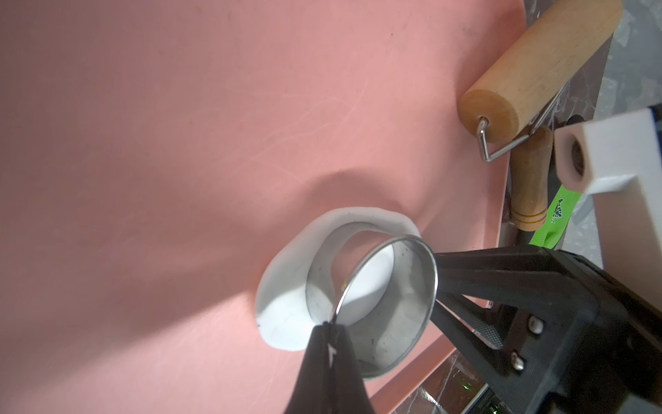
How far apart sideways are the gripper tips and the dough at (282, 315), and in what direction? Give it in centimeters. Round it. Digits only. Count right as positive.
-2
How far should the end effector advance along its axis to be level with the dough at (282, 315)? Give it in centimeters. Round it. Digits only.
2
